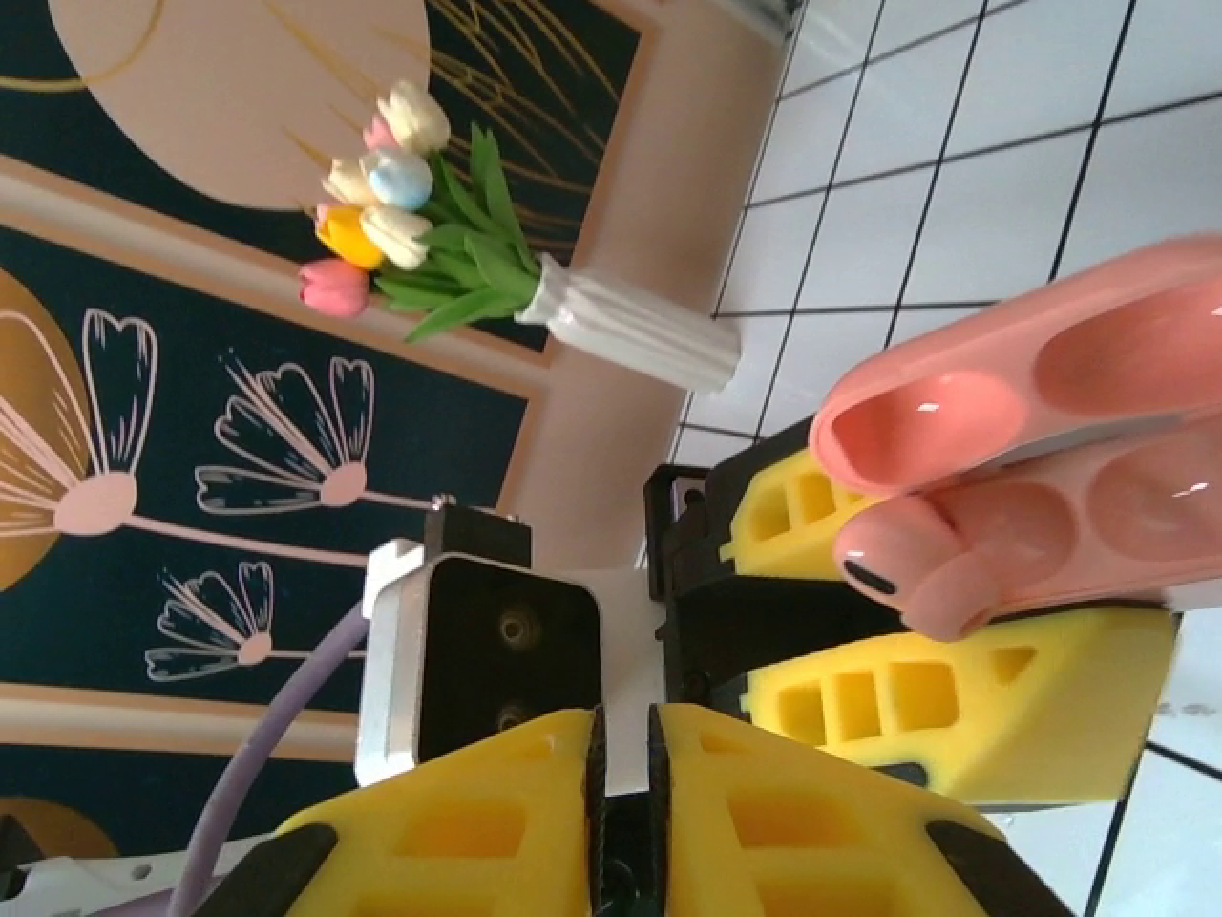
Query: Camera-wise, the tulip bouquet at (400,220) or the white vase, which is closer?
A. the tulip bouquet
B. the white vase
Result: A
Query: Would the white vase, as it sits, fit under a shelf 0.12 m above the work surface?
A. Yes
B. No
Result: B
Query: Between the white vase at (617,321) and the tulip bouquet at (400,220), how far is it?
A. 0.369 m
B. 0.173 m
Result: B
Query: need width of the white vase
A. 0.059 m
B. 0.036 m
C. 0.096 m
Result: A
